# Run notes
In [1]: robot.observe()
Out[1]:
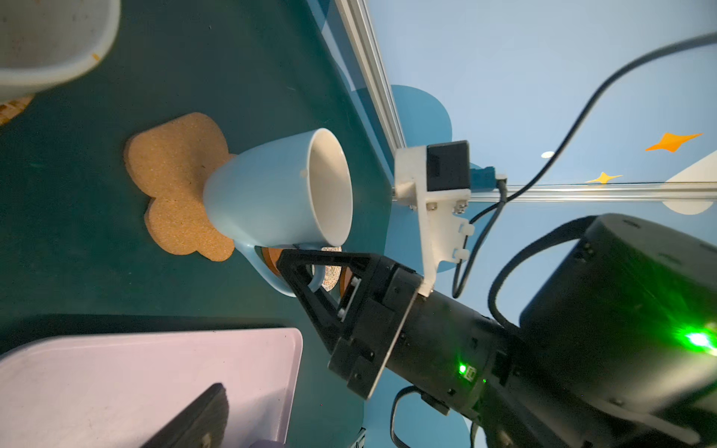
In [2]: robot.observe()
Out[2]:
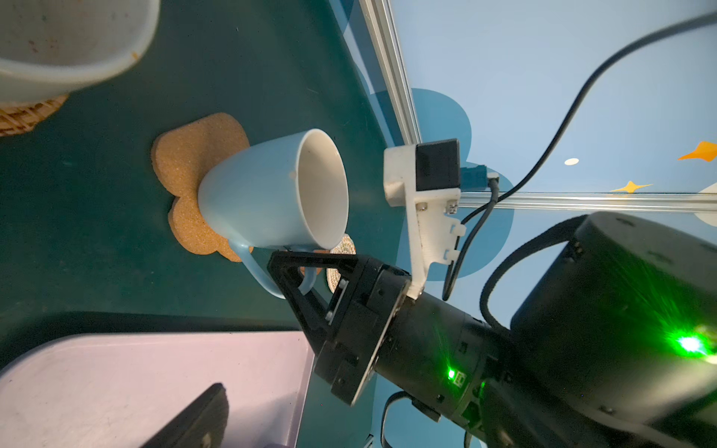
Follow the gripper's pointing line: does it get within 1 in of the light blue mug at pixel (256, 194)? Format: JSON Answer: {"value": false}
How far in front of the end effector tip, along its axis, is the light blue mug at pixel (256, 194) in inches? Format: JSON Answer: {"value_in": 3.9}
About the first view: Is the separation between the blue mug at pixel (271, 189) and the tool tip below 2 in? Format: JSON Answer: {"value": false}
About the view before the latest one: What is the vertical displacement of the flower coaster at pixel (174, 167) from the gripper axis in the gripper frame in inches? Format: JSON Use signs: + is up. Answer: {"up_in": 2.0}
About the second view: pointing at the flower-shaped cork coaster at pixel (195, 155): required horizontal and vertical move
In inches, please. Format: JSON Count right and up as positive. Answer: {"right_in": -4.9, "up_in": 2.3}
